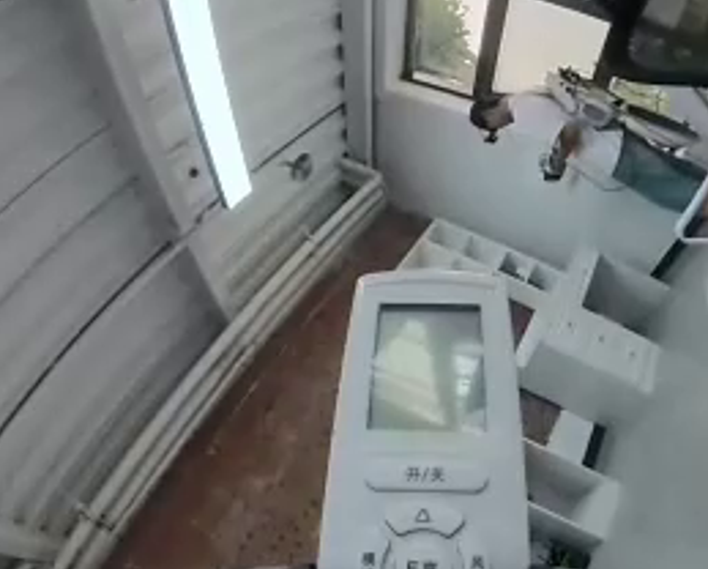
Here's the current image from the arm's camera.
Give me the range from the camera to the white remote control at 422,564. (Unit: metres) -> 0.08
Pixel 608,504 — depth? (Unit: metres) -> 1.75
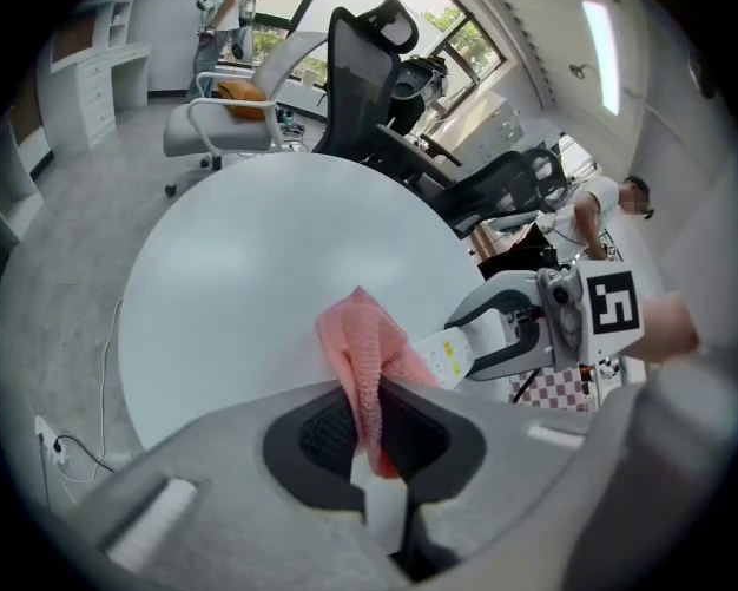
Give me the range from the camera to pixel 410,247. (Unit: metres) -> 0.24
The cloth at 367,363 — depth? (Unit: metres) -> 0.09
